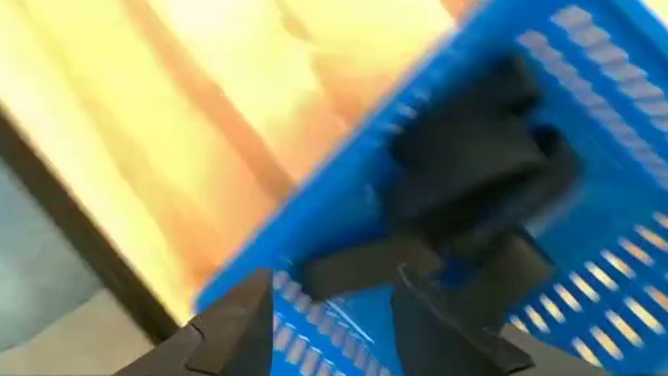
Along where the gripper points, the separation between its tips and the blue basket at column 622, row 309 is 2.9 cm.
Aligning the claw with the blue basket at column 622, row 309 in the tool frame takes 9.9 cm right and 2.7 cm down.
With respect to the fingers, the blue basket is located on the right.
